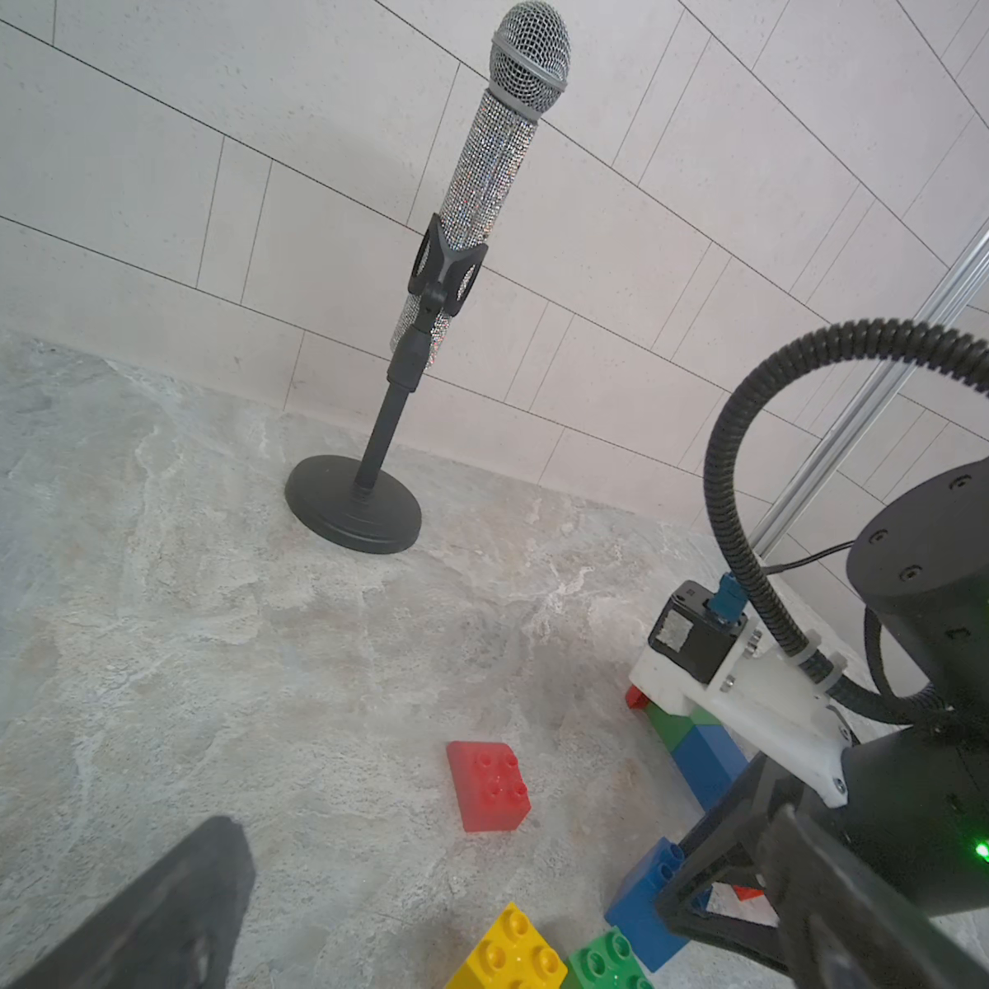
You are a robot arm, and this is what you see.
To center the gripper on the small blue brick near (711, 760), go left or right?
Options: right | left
right
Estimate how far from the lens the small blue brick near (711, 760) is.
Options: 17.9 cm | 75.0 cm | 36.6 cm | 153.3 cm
36.6 cm
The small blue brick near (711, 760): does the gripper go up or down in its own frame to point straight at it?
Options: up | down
down
